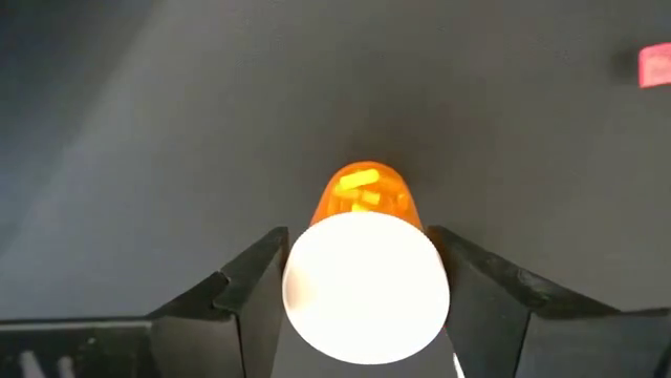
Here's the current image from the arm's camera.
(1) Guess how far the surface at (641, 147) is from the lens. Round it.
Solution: ~14 centimetres
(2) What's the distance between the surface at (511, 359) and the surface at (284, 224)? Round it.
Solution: ~13 centimetres
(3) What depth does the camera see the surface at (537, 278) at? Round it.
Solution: ~7 centimetres
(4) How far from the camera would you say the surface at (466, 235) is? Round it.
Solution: ~17 centimetres
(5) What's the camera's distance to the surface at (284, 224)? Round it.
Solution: ~17 centimetres
